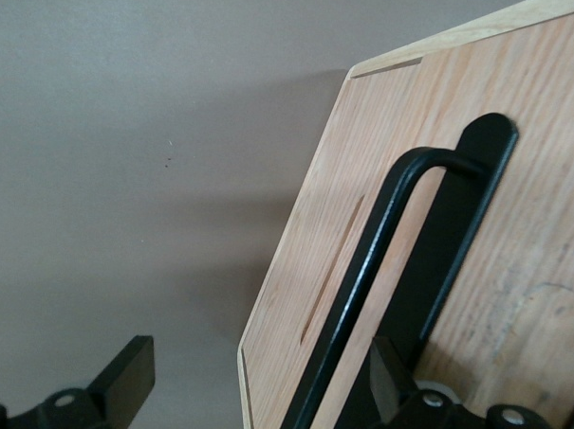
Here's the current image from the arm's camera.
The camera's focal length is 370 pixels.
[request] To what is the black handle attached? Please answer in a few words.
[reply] A light wooden panel
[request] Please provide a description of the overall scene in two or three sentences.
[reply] A light wooden panel with visible grain and a black bar handle on a backing plate occupies the right side of the view, appearing tilted. A plain grey surface fills the left side. Dark gripper fingers are visible along the bottom edge.
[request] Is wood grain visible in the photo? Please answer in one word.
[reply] Yes
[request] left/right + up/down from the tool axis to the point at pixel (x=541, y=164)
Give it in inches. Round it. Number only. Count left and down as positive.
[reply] [-4, -3]
